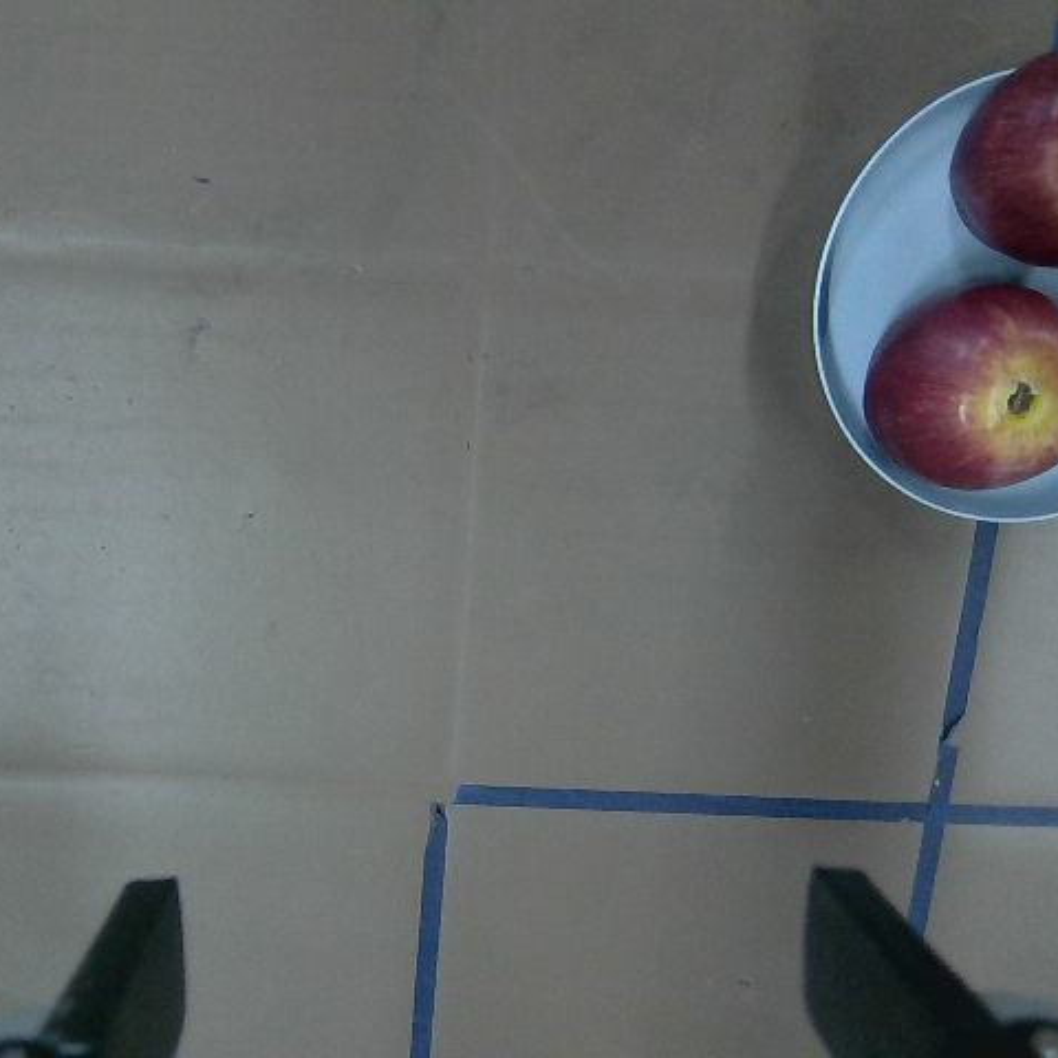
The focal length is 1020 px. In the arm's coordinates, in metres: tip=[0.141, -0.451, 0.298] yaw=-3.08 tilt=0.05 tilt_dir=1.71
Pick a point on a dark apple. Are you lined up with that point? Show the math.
Dark apple: at (984, 380)
Spot straight below the gripper: (438, 561)
Error right in the picture ≈ 0.200 m
Error up in the picture ≈ 0.078 m
Picture right, in the arm's axes = (cos(yaw), sin(yaw)) = (cos(-3.08), sin(-3.08)) = (-0.998, -0.062)
Picture up, in the arm's axes = (-sin(yaw), cos(yaw)) = (0.062, -0.998)
Move = error right * picture right + error up * picture up = 0.200 * (-0.998, -0.062) + 0.078 * (0.062, -0.998) = (-0.195, -0.090) m
Target = tip + move = (0.141, -0.451) + (-0.195, -0.090) = (-0.054, -0.541) m
Length of the move = sqrt((-0.195)^2 + (-0.090)^2) = 0.215 m
Lined up (within 0.02 m)? 0.215 >= 0.02, so no
